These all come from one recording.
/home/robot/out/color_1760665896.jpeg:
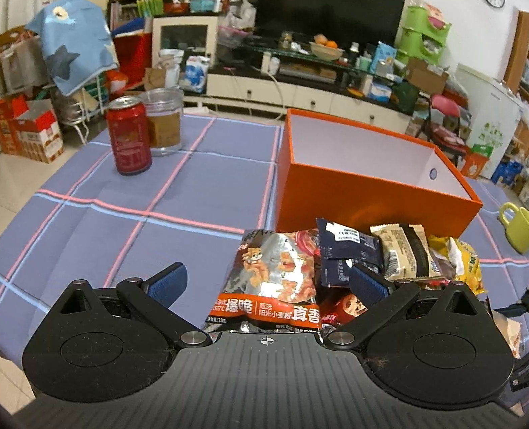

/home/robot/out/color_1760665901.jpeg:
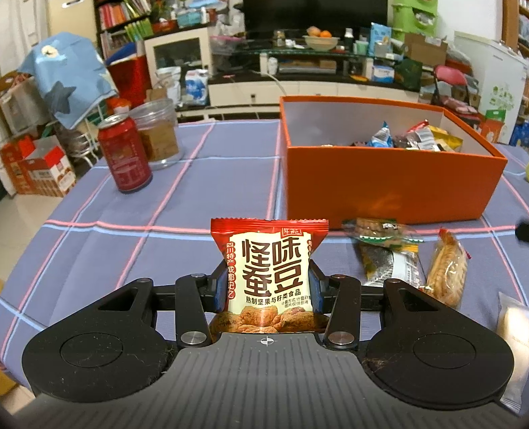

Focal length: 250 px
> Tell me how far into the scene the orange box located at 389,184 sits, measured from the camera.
The distance between the camera and the orange box located at 389,184 comes out to 0.225 meters.
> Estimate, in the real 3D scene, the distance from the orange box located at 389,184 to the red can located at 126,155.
The vector from the orange box located at 389,184 to the red can located at 126,155 has a length of 0.340 meters.
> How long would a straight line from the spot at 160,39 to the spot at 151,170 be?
Between the spot at 160,39 and the spot at 151,170, the distance is 1.512 meters.
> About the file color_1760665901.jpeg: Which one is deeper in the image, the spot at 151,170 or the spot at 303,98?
Ranking the spot at 303,98 and the spot at 151,170 by depth, the farther comes out as the spot at 151,170.
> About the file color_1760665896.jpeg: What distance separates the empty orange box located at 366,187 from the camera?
The empty orange box located at 366,187 sits 0.249 meters from the camera.
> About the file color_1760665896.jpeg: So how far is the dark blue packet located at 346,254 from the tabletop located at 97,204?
The 3D distance between the dark blue packet located at 346,254 and the tabletop located at 97,204 comes to 0.327 meters.
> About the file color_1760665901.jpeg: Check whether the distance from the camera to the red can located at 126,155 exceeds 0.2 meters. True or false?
true
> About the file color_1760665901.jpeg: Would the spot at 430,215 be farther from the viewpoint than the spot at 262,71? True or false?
false
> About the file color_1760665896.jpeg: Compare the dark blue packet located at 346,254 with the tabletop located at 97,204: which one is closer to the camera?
Of the dark blue packet located at 346,254 and the tabletop located at 97,204, the camera is closer to the dark blue packet.
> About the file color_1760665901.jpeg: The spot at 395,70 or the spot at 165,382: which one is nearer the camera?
Between the spot at 395,70 and the spot at 165,382, the one more in the foreground is the spot at 165,382.
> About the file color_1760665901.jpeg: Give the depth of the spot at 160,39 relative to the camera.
Seen from the camera, the spot at 160,39 lies at a depth of 1.284 meters.
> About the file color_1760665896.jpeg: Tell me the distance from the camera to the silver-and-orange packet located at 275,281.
From where the picture was taken, the silver-and-orange packet located at 275,281 is about 0.169 meters away.
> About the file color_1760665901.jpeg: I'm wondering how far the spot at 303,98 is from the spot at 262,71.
The estimated distance from the spot at 303,98 to the spot at 262,71 is 1.280 meters.
